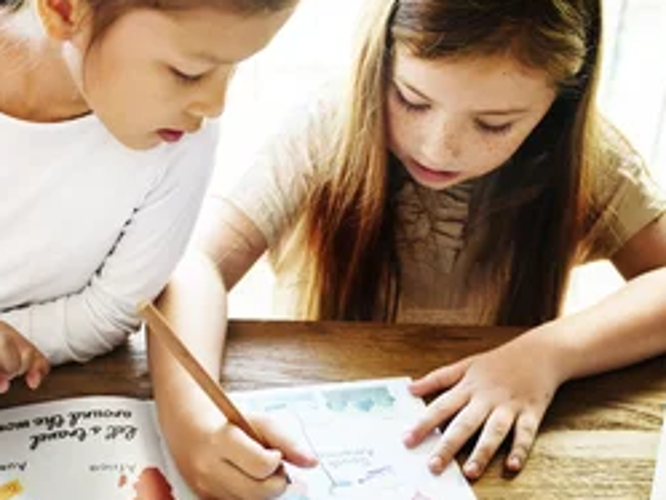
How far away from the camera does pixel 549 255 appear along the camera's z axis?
129cm

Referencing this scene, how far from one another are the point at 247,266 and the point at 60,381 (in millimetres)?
356

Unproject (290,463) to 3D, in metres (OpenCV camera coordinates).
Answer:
(-0.04, 0.17, 0.84)

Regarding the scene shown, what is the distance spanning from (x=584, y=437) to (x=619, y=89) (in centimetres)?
132

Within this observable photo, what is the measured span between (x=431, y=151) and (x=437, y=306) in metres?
0.33

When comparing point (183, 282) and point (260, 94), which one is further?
point (260, 94)

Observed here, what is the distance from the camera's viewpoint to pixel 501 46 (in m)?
1.08

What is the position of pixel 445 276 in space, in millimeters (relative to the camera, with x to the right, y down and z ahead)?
(139, 34, 1376)

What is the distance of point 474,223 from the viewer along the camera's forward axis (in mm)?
1335

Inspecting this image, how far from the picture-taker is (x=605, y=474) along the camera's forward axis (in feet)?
2.93

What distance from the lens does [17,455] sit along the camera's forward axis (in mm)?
796

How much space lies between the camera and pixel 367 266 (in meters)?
1.30

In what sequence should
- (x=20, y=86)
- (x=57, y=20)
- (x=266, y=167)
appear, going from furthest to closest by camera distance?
(x=266, y=167)
(x=20, y=86)
(x=57, y=20)

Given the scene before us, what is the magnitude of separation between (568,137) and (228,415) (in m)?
0.60

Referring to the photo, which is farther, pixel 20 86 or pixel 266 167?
pixel 266 167

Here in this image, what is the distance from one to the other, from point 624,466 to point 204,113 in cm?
45

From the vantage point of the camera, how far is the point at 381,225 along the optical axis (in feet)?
4.17

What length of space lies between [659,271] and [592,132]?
189mm

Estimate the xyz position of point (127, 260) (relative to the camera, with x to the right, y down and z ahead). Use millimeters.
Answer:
(-202, 11, 1014)

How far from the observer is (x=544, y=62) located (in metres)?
1.10

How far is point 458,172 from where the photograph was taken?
1.16 metres

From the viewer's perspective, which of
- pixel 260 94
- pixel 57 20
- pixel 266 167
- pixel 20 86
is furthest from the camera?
pixel 260 94

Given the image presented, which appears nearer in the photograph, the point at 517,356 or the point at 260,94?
the point at 517,356
